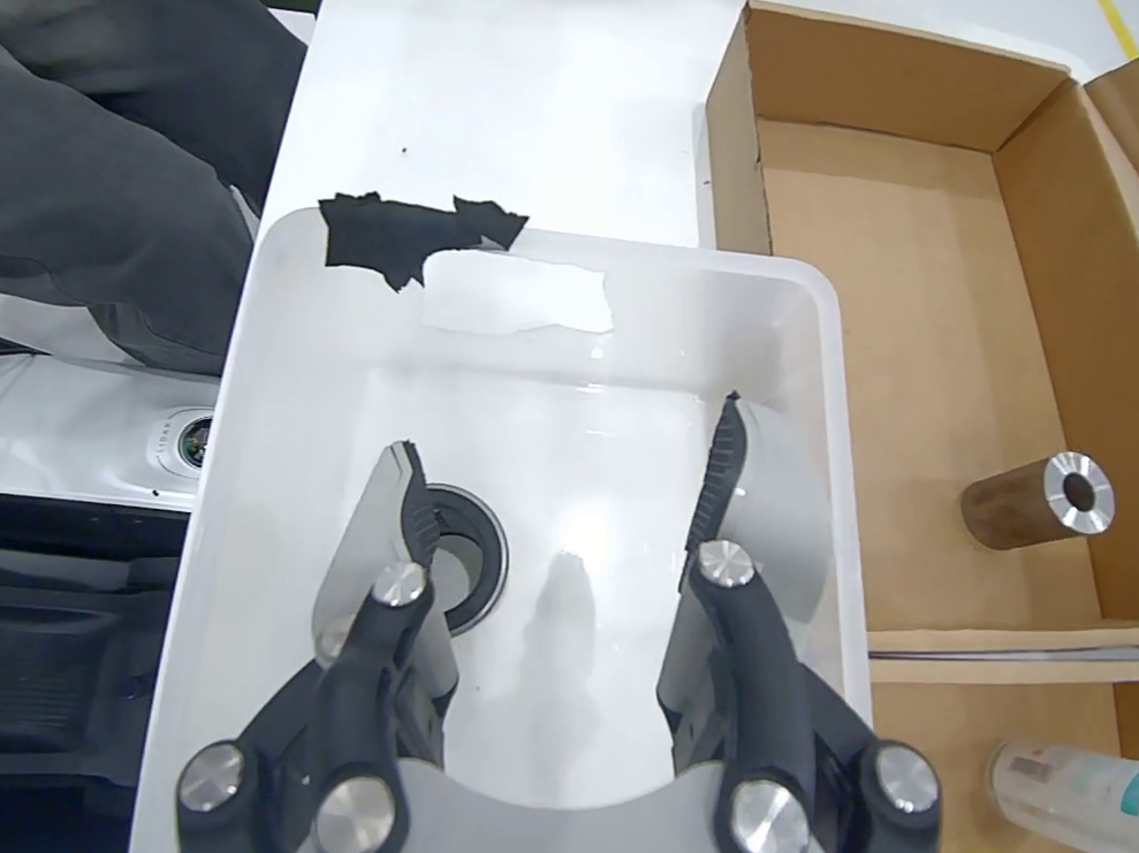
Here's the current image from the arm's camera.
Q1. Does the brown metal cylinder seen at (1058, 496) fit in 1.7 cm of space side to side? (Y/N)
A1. N.

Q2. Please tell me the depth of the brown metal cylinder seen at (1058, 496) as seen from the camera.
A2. 23.5 cm.

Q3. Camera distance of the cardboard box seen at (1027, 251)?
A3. 33.3 cm.

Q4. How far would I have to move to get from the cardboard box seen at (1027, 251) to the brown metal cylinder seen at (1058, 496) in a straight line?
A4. 18.8 cm.

